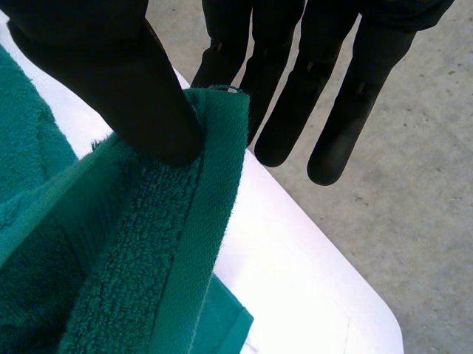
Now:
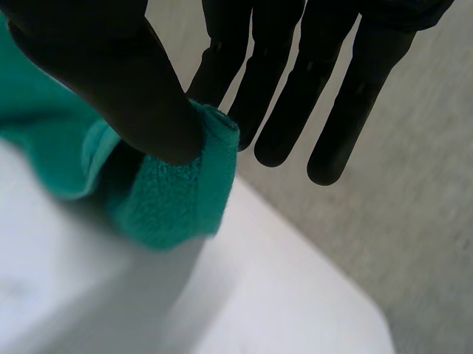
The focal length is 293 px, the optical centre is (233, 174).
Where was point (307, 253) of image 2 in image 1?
[326, 251]
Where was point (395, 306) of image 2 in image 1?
[412, 316]
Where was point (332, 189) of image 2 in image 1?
[359, 189]
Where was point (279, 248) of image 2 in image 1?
[297, 244]
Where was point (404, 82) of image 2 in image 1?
[453, 84]
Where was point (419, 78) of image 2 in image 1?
[471, 81]
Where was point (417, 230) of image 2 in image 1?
[446, 242]
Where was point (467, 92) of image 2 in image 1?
out of view
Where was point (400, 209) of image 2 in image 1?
[430, 218]
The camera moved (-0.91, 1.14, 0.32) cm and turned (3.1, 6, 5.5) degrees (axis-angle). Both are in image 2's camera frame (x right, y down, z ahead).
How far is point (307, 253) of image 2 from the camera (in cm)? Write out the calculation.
In image 1: (326, 251)
Lens distortion: small
Without the rotation = (326, 251) rotated by (-3.1, -6, -5.5) degrees = (302, 258)
Disparity in x = 302 - 307 = -5 px, too small to triangulate
Depth ≈ 59.1 cm
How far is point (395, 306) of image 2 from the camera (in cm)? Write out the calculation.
In image 1: (412, 316)
Lens distortion: small
Without the rotation = (412, 316) rotated by (-3.1, -6, -5.5) degrees = (389, 311)
Disparity in x = 389 - 395 = -6 px, too small to triangulate
Depth ≈ 59.9 cm
